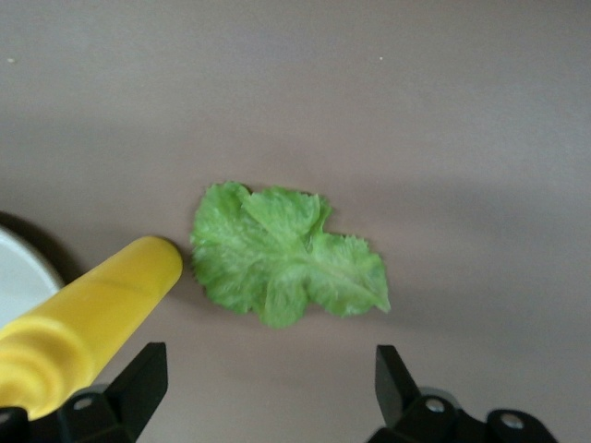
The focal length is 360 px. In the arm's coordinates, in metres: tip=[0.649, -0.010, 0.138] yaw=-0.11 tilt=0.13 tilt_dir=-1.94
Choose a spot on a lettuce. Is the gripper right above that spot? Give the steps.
Lettuce: pixel (282, 263)
Going straight down, the gripper lands at: (287, 264)
Offset right in the image ~ -0.004 m
Offset up in the image ~ 0.001 m
Image right, in the arm's axes = (cos(yaw), sin(yaw)) = (cos(-0.11), sin(-0.11)) = (0.994, -0.110)
Image up, in the arm's axes = (-sin(yaw), cos(yaw)) = (0.110, 0.994)
Move = offset right * image right + offset up * image up = -0.004 * (0.994, -0.110) + 0.001 * (0.110, 0.994) = (-0.004, 0.001) m
Goal = tip + move = (0.649, -0.010) + (-0.004, 0.001) = (0.645, -0.009) m
Length of the move = sqrt((-0.004)**2 + 0.001**2) = 0.004 m
Lined up (within 0.02 m)? 0.004 < 0.02, so yes
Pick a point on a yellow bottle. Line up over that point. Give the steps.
Yellow bottle: pixel (88, 318)
Going straight down, the gripper lands at: (287, 264)
Offset right in the image ~ -0.093 m
Offset up in the image ~ 0.011 m, after correcting for the viewing angle (in raw pixels, the point is below the landing spot)
Image right, in the arm's axes = (cos(yaw), sin(yaw)) = (cos(-0.11), sin(-0.11)) = (0.994, -0.110)
Image up, in the arm's axes = (-sin(yaw), cos(yaw)) = (0.110, 0.994)
Move = offset right * image right + offset up * image up = -0.093 * (0.994, -0.110) + 0.011 * (0.110, 0.994) = (-0.091, 0.021) m
Goal = tip + move = (0.649, -0.010) + (-0.091, 0.021) = (0.558, 0.011) m
Length of the move = sqrt((-0.091)**2 + 0.021**2) = 0.093 m
Lined up already (within 0.02 m)? 0.093 >= 0.02, so no
